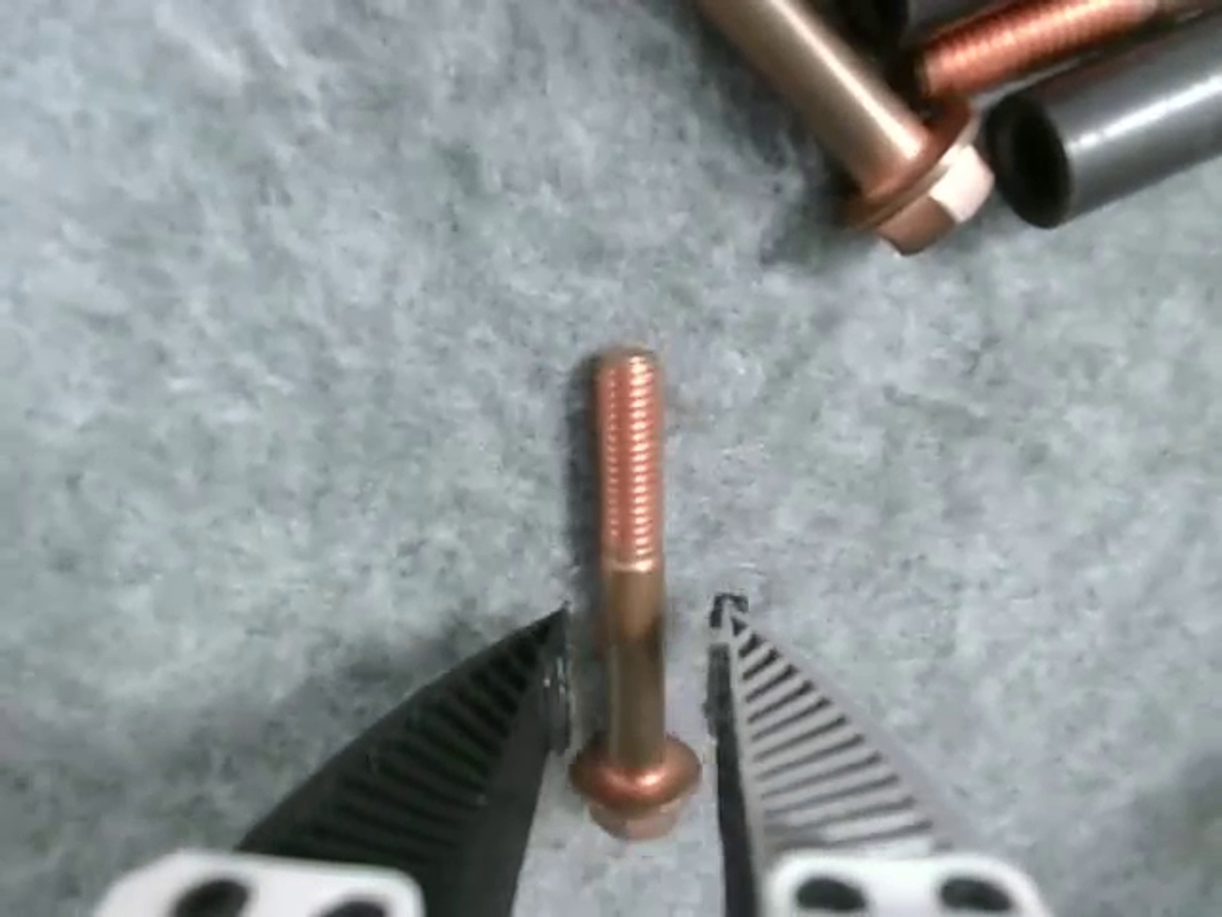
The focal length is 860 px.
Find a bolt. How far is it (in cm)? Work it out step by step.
Location: (629, 518)
Edges: (635, 350), (635, 810)
Size in the image = 810 - 350 = 460 px
Real size: about 7.0 cm
Depth = focal length * real size / size in the image = 860 * 7.0 / 460 = 13.1 cm
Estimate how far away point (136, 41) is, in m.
0.098
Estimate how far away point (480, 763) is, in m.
0.094
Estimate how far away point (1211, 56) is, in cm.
10.0
